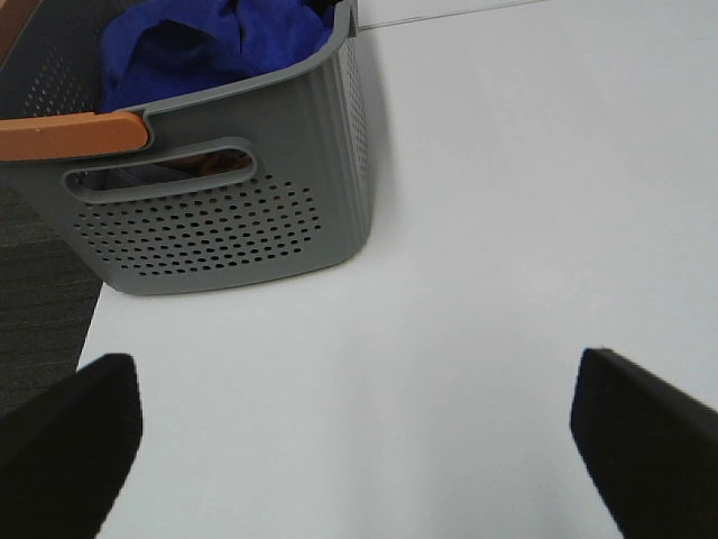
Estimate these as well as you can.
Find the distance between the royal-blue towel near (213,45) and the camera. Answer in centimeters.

48.4 centimeters.

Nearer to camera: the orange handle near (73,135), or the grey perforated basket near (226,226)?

The orange handle.

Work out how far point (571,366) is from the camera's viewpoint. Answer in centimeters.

37.8 centimeters.

